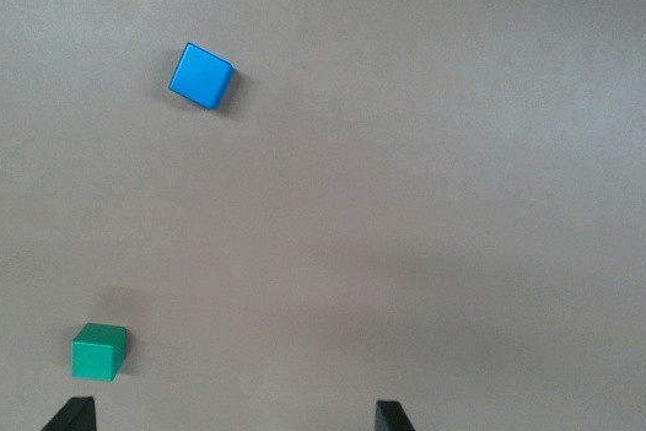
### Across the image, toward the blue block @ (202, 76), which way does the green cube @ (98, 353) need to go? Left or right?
Right.

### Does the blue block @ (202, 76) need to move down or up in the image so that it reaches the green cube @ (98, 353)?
Down.

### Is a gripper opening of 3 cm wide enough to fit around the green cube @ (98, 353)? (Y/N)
N.

